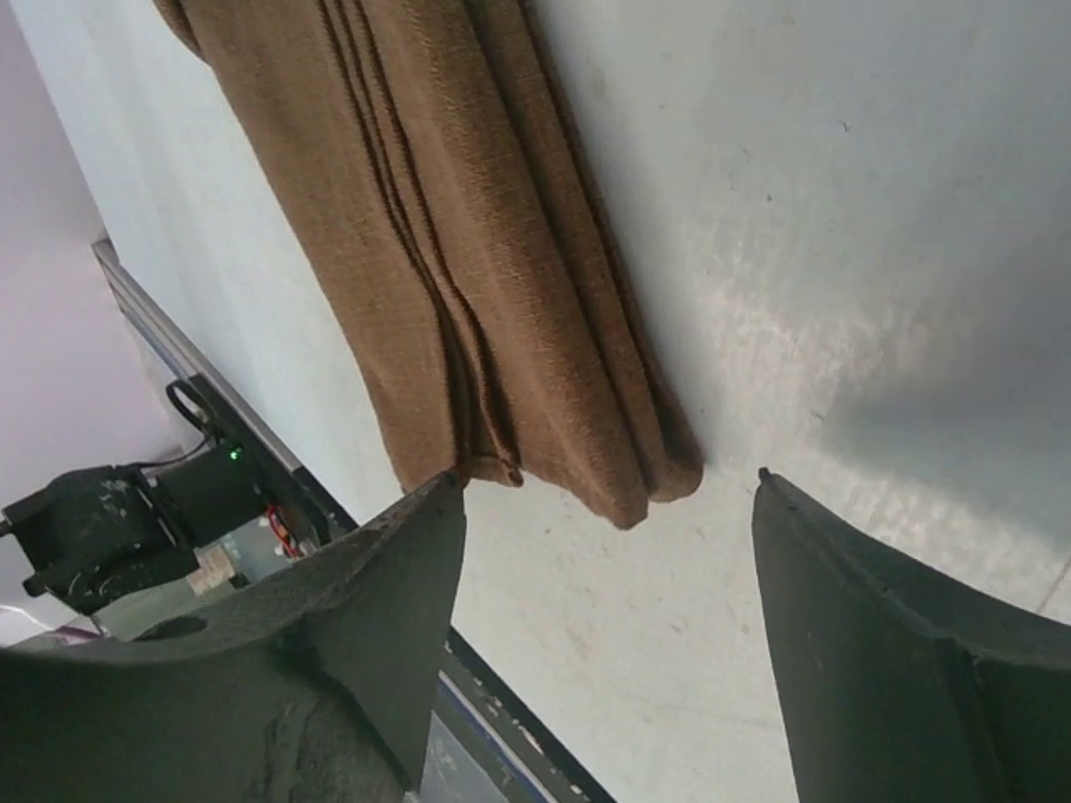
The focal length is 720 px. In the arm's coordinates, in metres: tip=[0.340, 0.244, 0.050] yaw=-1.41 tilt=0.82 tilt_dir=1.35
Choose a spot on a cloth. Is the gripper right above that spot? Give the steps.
Cloth: at (399, 107)
Going straight down, the gripper lands at: (715, 410)
Error right in the image ~ -0.099 m
Error up in the image ~ 0.054 m
Image right, in the arm's axes = (cos(yaw), sin(yaw)) = (cos(-1.41), sin(-1.41)) = (0.160, -0.987)
Image up, in the arm's axes = (-sin(yaw), cos(yaw)) = (0.987, 0.160)
Move = error right * image right + error up * image up = -0.099 * (0.160, -0.987) + 0.054 * (0.987, 0.160) = (0.037, 0.106) m
New position = tip + move = (0.340, 0.244) + (0.037, 0.106) = (0.377, 0.350) m
Distance to move = sqrt(0.037**2 + 0.106**2) = 0.112 m
Lined up (within 0.02 m)? 0.112 >= 0.02, so no
